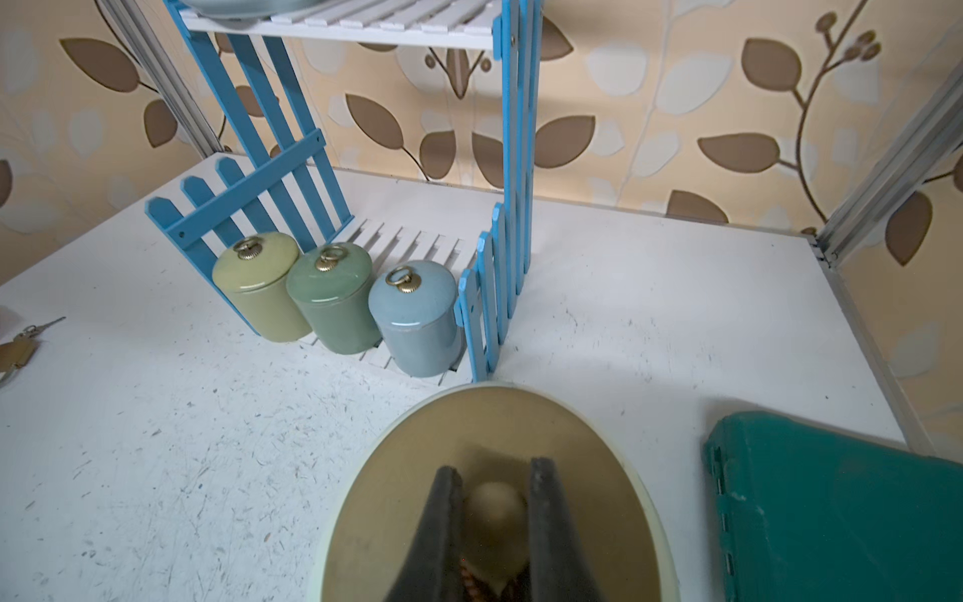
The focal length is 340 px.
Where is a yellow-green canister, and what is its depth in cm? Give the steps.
Pixel: (252, 266)
Edges: (252, 236), (266, 338)
Size in the image = sqrt((266 - 252)^2 + (338 - 236)^2) = 103 px
Real size ≈ 10.6 cm
Depth = focal length * real size / size in the image = 340 * 10.6 / 103 = 35.0 cm
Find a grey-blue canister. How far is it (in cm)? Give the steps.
Pixel: (413, 295)
Edges: (399, 265), (445, 369)
Size in the image = sqrt((445 - 399)^2 + (369 - 265)^2) = 114 px
Real size ≈ 10.9 cm
Depth = focal length * real size / size in the image = 340 * 10.9 / 114 = 32.5 cm
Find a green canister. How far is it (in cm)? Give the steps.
Pixel: (332, 277)
Edges: (326, 245), (338, 353)
Size in the image = sqrt((338 - 326)^2 + (353 - 245)^2) = 109 px
Real size ≈ 10.8 cm
Depth = focal length * real size / size in the image = 340 * 10.8 / 109 = 33.7 cm
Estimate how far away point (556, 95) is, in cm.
49.1
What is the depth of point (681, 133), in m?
0.483
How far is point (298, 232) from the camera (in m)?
0.439
